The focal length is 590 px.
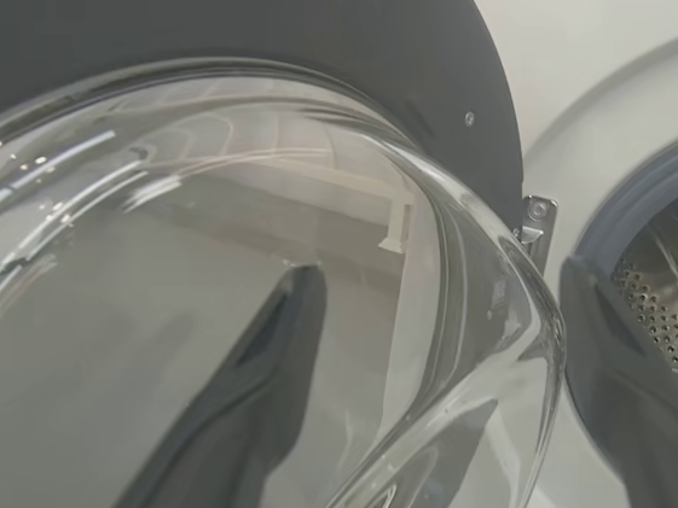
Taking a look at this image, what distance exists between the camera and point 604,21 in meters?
0.318

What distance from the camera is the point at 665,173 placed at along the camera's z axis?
1.118 ft

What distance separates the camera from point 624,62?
0.318 metres

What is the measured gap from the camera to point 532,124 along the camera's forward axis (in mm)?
358

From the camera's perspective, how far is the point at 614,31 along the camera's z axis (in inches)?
12.48

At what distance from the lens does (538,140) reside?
0.360m
